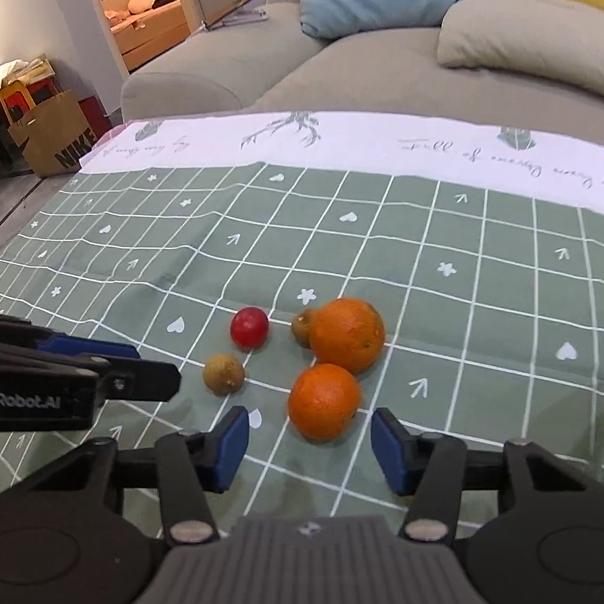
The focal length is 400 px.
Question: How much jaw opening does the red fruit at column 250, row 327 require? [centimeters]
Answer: Around 2.8 cm

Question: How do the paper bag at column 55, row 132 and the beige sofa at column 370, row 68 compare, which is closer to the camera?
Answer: The beige sofa

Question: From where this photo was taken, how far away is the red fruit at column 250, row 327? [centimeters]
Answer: Around 26.7 cm

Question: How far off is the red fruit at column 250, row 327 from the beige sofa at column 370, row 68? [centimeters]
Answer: Around 54.0 cm

